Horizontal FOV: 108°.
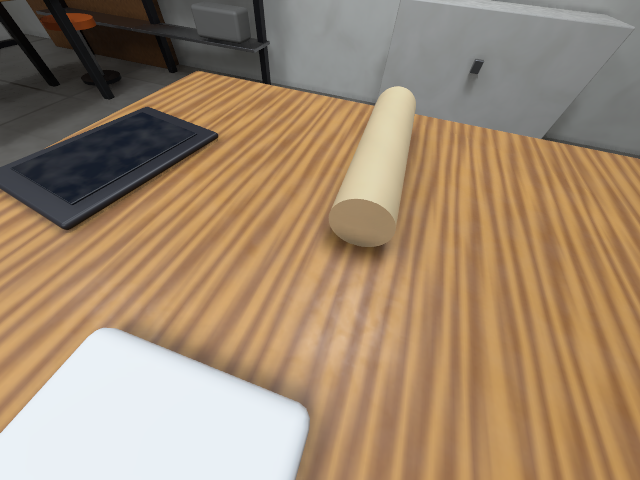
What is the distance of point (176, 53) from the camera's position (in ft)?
9.212

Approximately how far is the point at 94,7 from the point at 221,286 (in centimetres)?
406.1

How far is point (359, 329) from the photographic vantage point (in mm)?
305

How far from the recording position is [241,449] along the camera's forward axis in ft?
0.664

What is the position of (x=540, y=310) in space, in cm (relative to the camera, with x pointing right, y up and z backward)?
(31.6, -10.1, -33.5)

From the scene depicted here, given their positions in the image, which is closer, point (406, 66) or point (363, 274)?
point (363, 274)

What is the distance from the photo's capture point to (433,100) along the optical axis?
1.976 meters

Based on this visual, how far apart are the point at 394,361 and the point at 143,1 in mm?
3606

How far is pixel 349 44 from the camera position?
2230mm

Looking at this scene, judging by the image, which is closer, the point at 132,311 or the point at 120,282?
the point at 132,311

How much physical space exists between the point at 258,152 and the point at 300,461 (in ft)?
1.724

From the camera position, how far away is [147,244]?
36.5 centimetres

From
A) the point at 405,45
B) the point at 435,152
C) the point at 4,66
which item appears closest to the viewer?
the point at 435,152

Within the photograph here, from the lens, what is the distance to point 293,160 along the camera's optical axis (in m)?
0.521

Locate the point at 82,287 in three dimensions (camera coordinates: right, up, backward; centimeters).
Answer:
(-32.2, -6.4, -31.7)

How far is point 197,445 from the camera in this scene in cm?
20.2

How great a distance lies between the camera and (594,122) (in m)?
2.102

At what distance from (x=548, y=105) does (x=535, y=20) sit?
594 mm

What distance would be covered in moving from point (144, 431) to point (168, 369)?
4.8 centimetres

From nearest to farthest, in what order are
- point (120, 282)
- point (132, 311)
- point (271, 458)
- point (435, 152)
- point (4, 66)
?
point (271, 458) → point (132, 311) → point (120, 282) → point (435, 152) → point (4, 66)

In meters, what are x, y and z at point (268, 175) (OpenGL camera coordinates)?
(-0.106, 0.133, -0.484)

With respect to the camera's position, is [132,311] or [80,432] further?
[132,311]

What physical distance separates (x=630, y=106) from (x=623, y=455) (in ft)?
10.337
